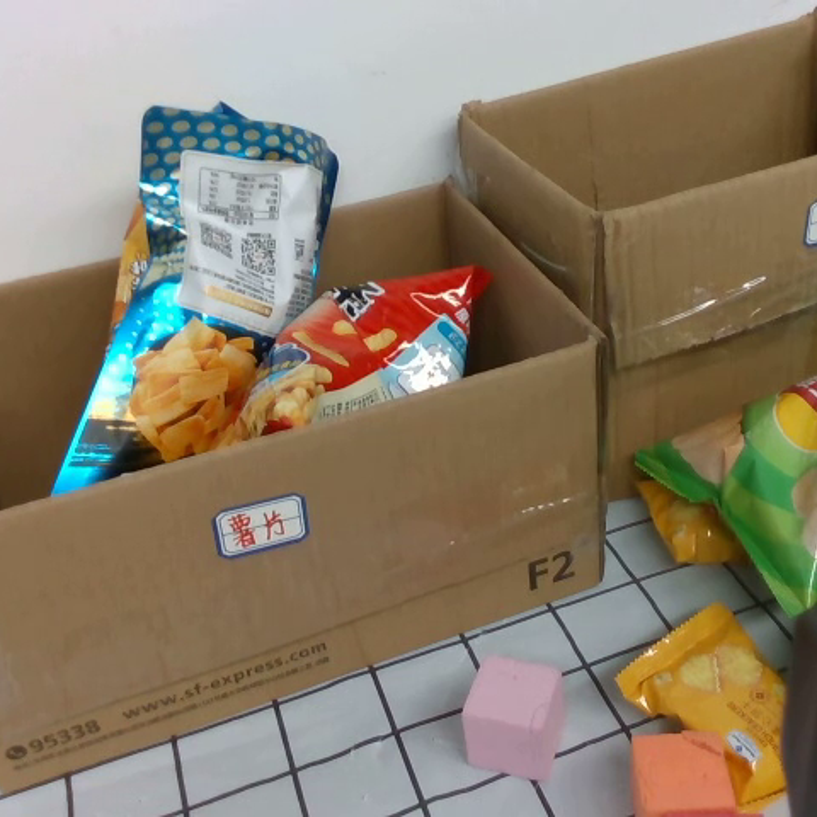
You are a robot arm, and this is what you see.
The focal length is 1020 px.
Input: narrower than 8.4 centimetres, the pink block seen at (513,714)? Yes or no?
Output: Yes.
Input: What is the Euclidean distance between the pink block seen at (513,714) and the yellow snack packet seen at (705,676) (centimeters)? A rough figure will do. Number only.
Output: 9
